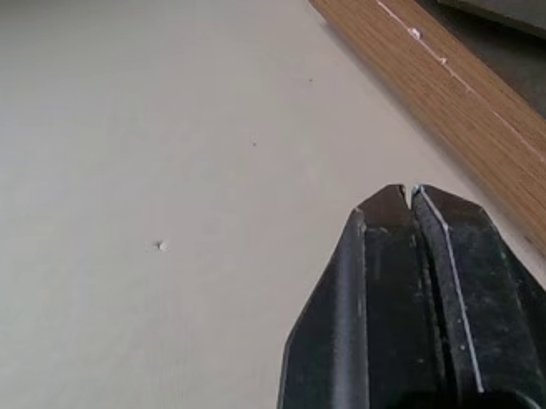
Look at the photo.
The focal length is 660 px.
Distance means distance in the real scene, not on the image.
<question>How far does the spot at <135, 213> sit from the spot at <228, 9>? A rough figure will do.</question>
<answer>0.09 m</answer>
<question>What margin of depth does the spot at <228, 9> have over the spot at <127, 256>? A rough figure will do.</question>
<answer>0.06 m</answer>
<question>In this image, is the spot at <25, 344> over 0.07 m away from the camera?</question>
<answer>yep</answer>
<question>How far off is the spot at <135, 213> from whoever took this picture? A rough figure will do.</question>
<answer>0.16 m</answer>
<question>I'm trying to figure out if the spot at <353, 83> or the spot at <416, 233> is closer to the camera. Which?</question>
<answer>the spot at <416, 233></answer>
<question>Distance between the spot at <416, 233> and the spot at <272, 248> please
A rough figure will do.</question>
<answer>0.08 m</answer>
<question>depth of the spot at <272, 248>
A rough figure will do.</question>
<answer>0.15 m</answer>
